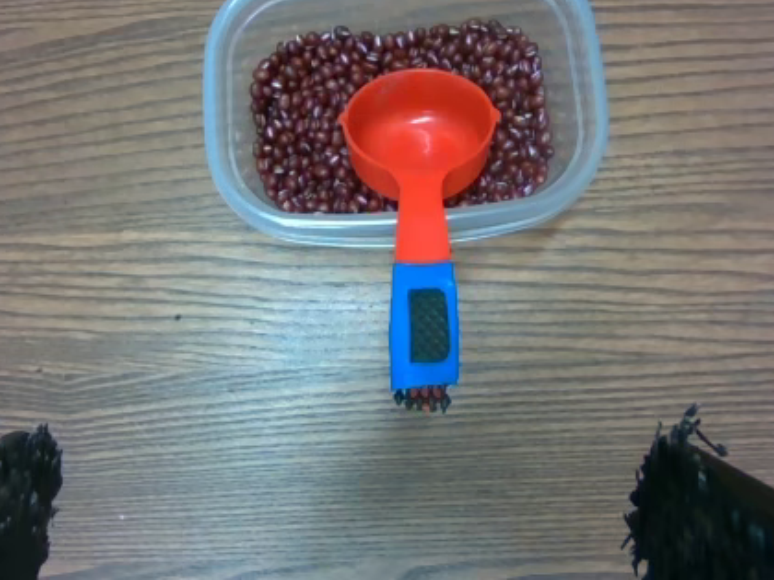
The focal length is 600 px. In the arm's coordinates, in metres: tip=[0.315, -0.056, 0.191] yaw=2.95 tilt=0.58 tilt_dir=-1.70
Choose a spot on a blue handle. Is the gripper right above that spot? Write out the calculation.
Blue handle: at (422, 332)
Spot straight below the gripper: (372, 378)
Gap right in the picture ≈ 0.018 m
Gap up in the picture ≈ 0.022 m
Picture right, in the arm's axes = (cos(yaw), sin(yaw)) = (cos(2.95), sin(2.95)) = (-0.982, 0.190)
Picture up, in the arm's axes = (-sin(yaw), cos(yaw)) = (-0.190, -0.982)
Move = gap right × picture right + gap up × picture up = 0.018 × (-0.982, 0.190) + 0.022 × (-0.190, -0.982) = (-0.022, -0.018) m
Goal = tip + move = (0.315, -0.056) + (-0.022, -0.018) = (0.293, -0.074) m
Length of the move = √((-0.022)² + (-0.018)²) = 0.028 m
Lined up (within 0.02 m)? 0.028 ≥ 0.02, so no
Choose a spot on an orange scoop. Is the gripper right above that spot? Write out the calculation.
Orange scoop: at (419, 118)
Spot straight below the gripper: (372, 378)
Gap right in the picture ≈ 0.022 m
Gap up in the picture ≈ 0.122 m
Picture right, in the arm's axes = (cos(yaw), sin(yaw)) = (cos(2.95), sin(2.95)) = (-0.982, 0.190)
Picture up, in the arm's axes = (-sin(yaw), cos(yaw)) = (-0.190, -0.982)
Move = gap right × picture right + gap up × picture up = 0.022 × (-0.982, 0.190) + 0.122 × (-0.190, -0.982) = (-0.045, -0.116) m
Goal = tip + move = (0.315, -0.056) + (-0.045, -0.116) = (0.270, -0.172) m
Length of the move = √((-0.045)² + (-0.116)²) = 0.124 m
Lined up (within 0.02 m)? 0.124 ≥ 0.02, so no
